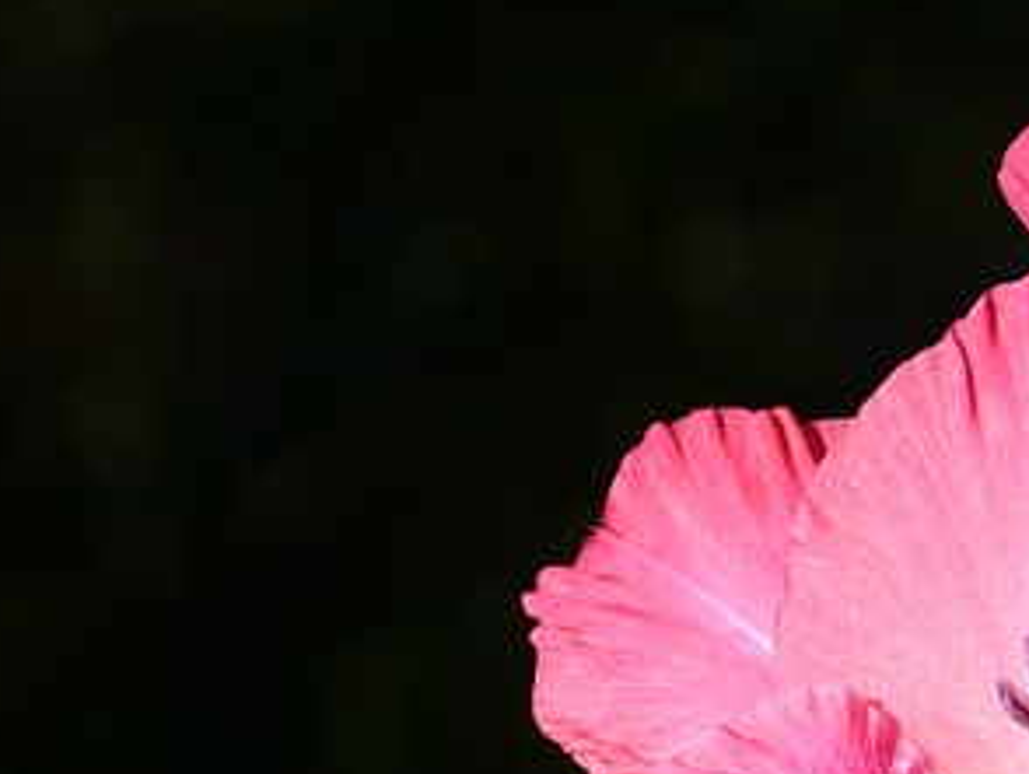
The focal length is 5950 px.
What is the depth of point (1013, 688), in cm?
53.7
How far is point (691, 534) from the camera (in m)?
0.55
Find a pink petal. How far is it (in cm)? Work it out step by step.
Position in the image: (670, 597)
Endpoints: (586, 772), (764, 418)
Apparent size = sqrt((764 - 586)**2 + (772 - 418)**2) = 396 px
Actual size ~ 3.7 cm
Depth = focal length * actual size / apparent size = 5950 * 3.7 / 396 = 55.6 cm
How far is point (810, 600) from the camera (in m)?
0.54
